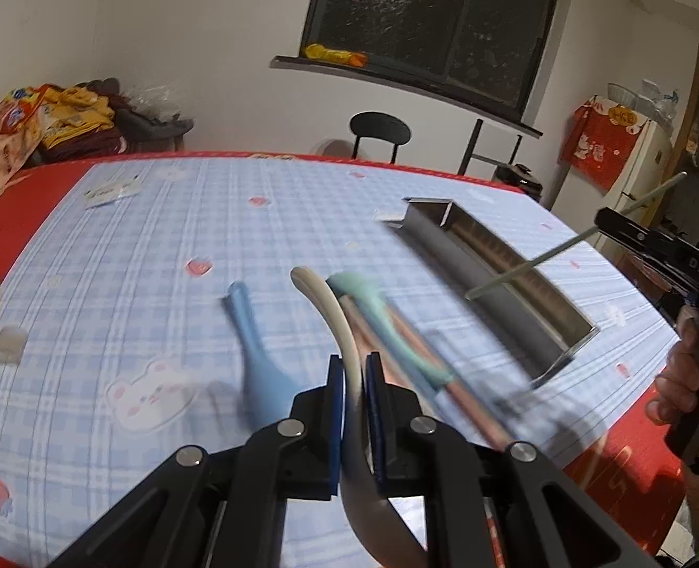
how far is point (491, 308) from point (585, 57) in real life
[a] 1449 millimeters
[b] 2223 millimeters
[b] 2223 millimeters
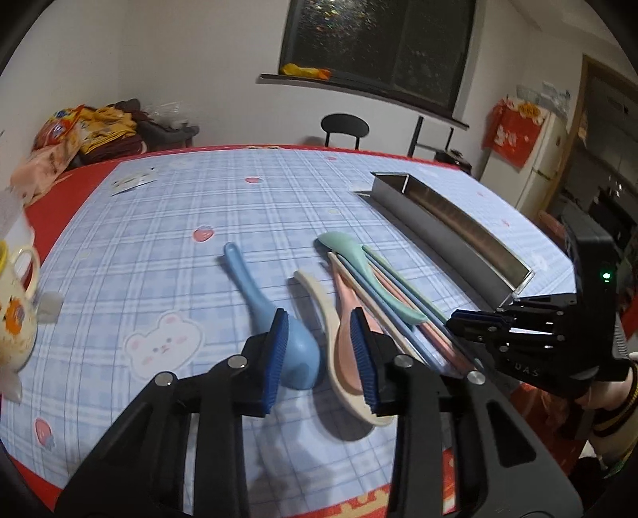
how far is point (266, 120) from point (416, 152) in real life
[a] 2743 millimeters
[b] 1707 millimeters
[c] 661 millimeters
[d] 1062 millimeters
[d] 1062 millimeters
